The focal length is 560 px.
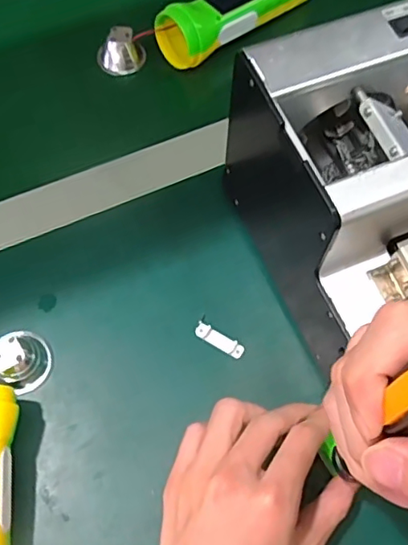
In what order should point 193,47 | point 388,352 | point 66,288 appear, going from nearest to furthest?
1. point 388,352
2. point 66,288
3. point 193,47

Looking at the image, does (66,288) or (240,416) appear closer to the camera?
(240,416)

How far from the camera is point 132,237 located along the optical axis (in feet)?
1.400

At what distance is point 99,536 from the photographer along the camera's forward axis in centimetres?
34.7

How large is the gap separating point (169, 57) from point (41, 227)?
0.214 metres

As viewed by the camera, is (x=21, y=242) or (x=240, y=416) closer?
(x=240, y=416)

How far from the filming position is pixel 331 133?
38.0 cm

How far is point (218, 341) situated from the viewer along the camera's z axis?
402 millimetres

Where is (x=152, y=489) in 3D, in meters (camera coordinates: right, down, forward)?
(-0.034, 0.141, 0.360)

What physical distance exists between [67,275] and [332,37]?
0.795 feet

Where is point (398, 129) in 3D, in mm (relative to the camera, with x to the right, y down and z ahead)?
(120, -88, 345)

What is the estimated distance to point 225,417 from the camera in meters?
0.333

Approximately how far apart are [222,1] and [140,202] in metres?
0.261

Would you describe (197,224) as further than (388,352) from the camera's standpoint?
Yes

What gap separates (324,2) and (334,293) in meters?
0.730

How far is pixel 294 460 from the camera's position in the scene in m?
0.297

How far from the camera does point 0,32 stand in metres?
1.129

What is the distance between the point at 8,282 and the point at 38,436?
4.62 inches

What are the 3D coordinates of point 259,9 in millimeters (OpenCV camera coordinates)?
(53, -244, 534)

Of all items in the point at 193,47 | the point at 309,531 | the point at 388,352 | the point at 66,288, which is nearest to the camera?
the point at 388,352

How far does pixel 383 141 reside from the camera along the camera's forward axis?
0.323 m

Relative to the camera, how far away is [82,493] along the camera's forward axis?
35.9 centimetres

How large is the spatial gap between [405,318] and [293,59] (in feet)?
0.633
